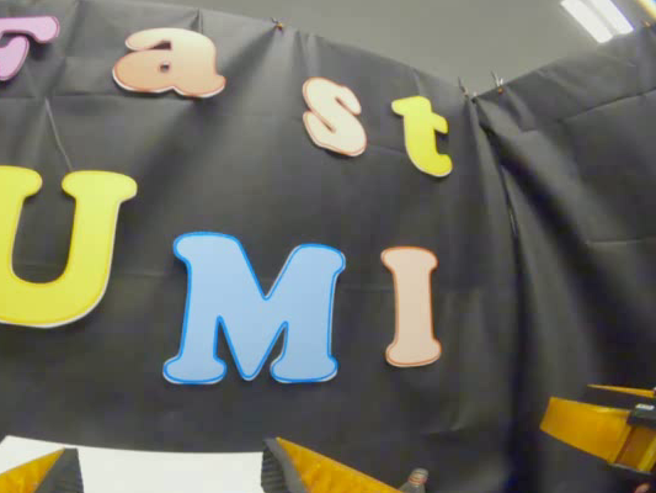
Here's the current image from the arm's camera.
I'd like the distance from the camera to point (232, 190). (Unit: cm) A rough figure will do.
~76 centimetres
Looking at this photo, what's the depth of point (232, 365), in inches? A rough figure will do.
~27 inches
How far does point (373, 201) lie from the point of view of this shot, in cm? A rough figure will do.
~94 centimetres
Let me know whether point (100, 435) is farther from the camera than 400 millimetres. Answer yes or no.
Yes
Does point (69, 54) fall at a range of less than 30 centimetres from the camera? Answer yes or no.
No
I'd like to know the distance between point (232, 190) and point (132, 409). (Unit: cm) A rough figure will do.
~51 centimetres
